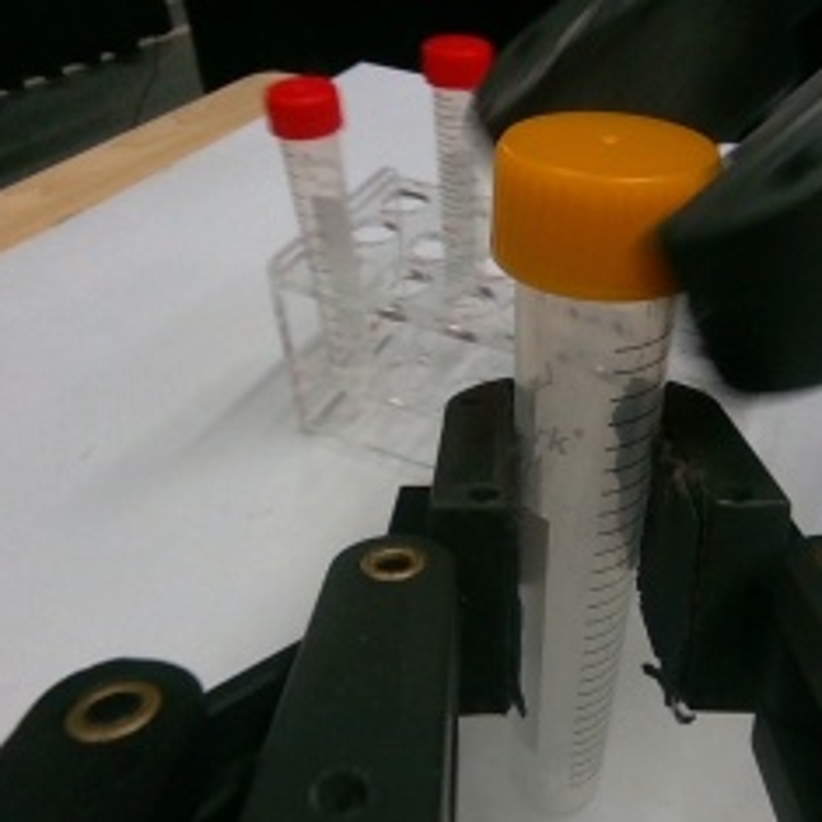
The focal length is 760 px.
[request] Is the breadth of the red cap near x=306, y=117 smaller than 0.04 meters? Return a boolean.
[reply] True
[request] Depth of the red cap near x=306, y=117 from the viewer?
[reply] 0.206 meters
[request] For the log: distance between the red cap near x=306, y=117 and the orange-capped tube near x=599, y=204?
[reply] 0.171 meters
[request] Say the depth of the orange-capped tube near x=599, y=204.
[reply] 0.061 meters
